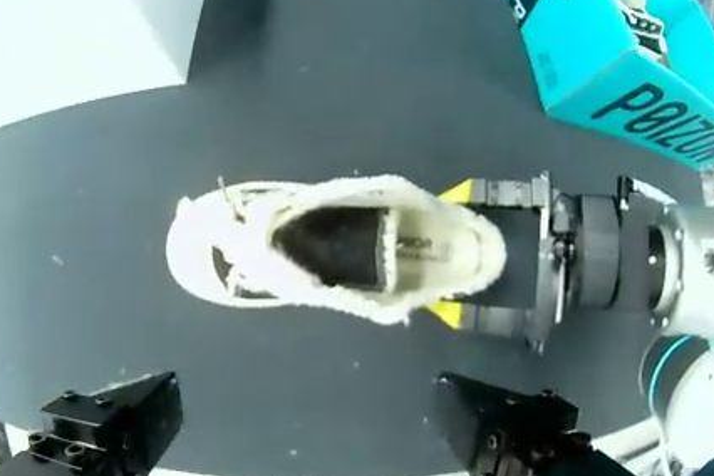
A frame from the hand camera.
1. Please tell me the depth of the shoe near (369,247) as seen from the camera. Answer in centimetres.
I'd say 22.5 centimetres.
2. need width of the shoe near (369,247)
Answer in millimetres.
Just about 78 millimetres.
